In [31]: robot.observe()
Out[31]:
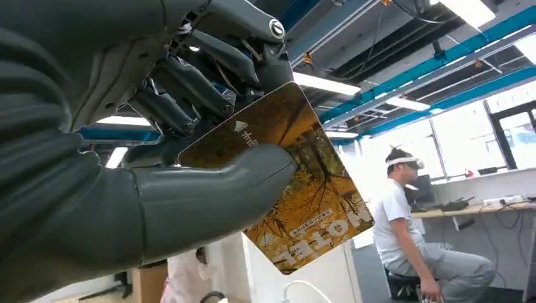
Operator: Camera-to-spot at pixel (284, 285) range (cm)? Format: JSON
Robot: {"result_cm": 40.8}
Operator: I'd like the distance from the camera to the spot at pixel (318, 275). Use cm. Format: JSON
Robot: {"result_cm": 44.7}
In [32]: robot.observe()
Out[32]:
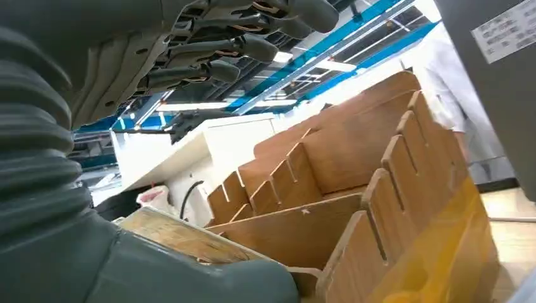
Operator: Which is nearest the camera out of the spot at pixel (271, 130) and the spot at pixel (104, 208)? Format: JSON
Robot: {"result": "spot at pixel (271, 130)"}
